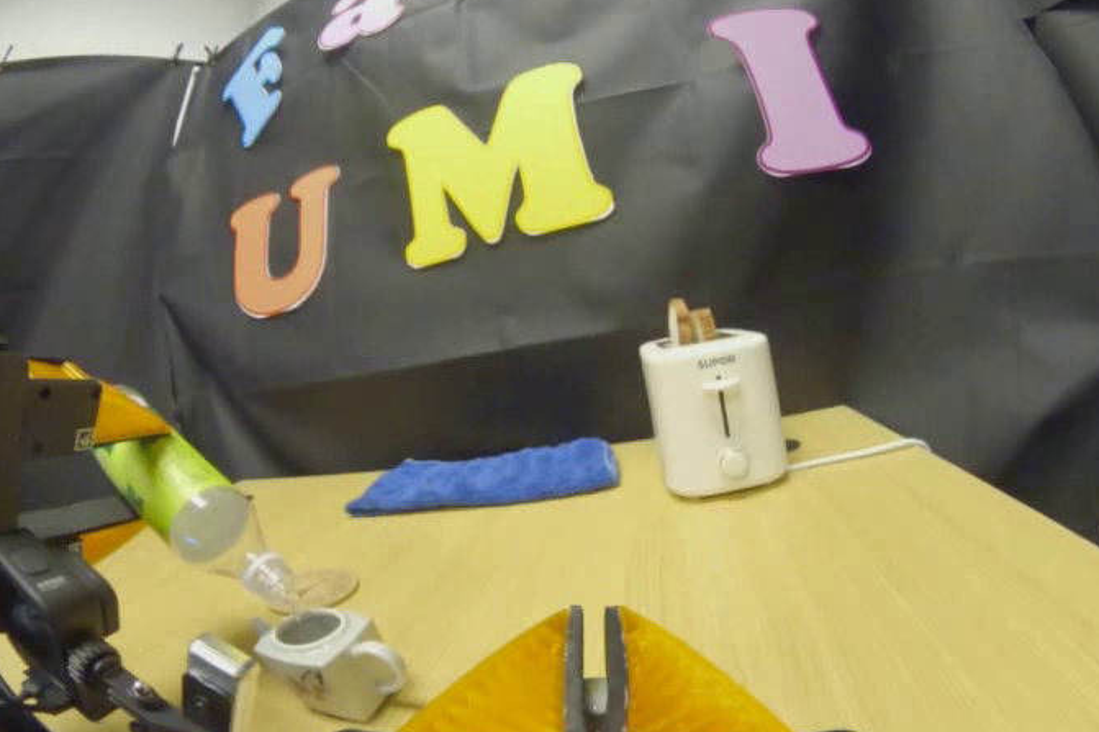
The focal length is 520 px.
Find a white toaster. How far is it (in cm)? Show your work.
Position in the image: (716, 410)
Edge pixels: (654, 423), (776, 400)
Size in the image = sqrt((776 - 654)**2 + (423 - 400)**2) = 124 px
Real size ~ 11.9 cm
Depth = focal length * real size / size in the image = 520 * 11.9 / 124 = 49.9 cm
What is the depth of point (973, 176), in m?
0.507
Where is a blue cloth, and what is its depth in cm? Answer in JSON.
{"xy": [487, 475], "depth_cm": 65.3}
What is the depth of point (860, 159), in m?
0.558
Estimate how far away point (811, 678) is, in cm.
20.2
